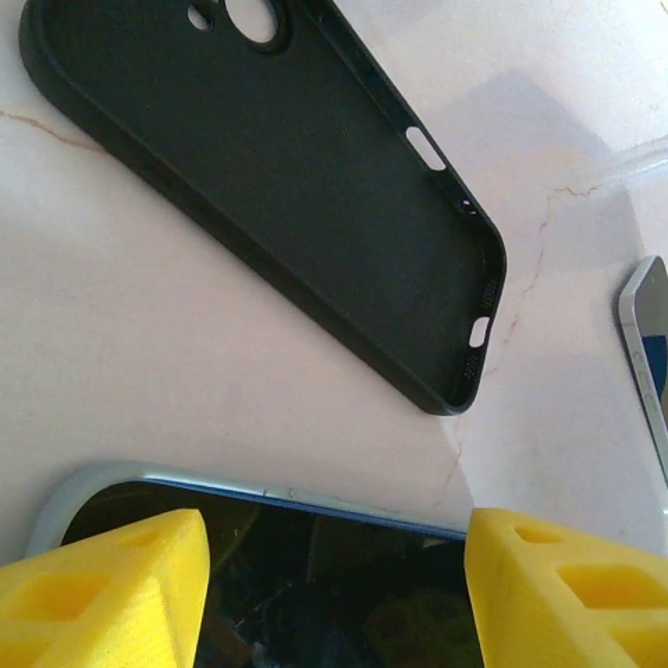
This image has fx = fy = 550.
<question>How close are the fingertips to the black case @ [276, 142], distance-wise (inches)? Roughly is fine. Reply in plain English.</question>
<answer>Measured at the fingertips, my distance to the black case @ [276, 142] is 4 inches.</answer>
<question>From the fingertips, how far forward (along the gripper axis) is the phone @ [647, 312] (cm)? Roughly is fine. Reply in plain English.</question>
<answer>In the pointing direction, the distance still to close between the jaws and the phone @ [647, 312] is 21 centimeters.</answer>
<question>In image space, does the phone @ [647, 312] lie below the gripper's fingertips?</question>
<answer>No.</answer>
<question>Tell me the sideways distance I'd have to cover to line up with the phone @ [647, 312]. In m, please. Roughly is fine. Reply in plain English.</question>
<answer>To be in line with the phone @ [647, 312], the fingertips should slide 0.17 meters to the right.</answer>
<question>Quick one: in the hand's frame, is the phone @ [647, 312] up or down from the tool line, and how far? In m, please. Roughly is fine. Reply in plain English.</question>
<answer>The up/down move of the end effector in its own frame that lines it up with the phone @ [647, 312] is 0.05 meters down.</answer>
